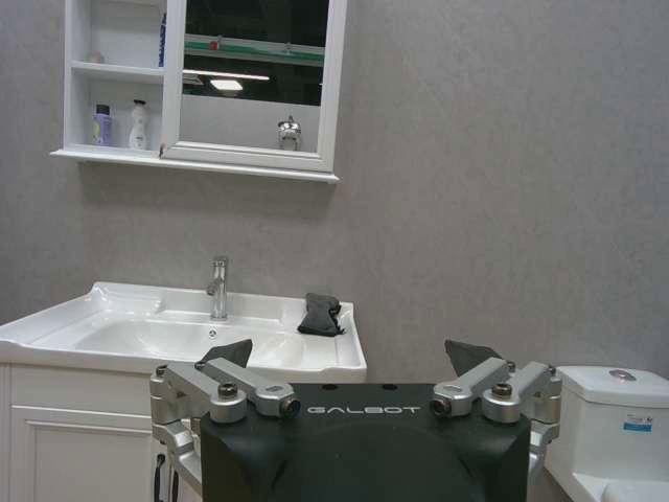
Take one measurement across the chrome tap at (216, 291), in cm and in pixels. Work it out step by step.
Physical span ≈ 19.0 cm
Edges: (215, 319), (218, 256)
Span in the image = √((218 - 215)² + (319 - 256)²) = 63 px
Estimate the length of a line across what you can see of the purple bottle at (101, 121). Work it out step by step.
Physical span ≈ 11.3 cm
Edges: (101, 105), (101, 144)
Span in the image = 144 - 105 = 39 px
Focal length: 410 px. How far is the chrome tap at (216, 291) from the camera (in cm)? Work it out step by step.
Distance = focal length · physical span / span in the image = 410 · 19.0 / 63 = 123.7 cm
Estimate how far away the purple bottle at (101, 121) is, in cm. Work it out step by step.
Distance = focal length · physical span / span in the image = 410 · 11.3 / 39 = 118.8 cm
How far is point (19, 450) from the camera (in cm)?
84.2
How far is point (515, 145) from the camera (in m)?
1.224
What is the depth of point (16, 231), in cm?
123.1
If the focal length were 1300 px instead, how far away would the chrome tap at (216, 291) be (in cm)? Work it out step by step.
Distance = focal length · physical span / span in the image = 1300 · 19.0 / 63 = 392.1 cm
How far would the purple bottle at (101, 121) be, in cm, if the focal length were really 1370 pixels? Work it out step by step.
Distance = focal length · physical span / span in the image = 1370 · 11.3 / 39 = 396.9 cm
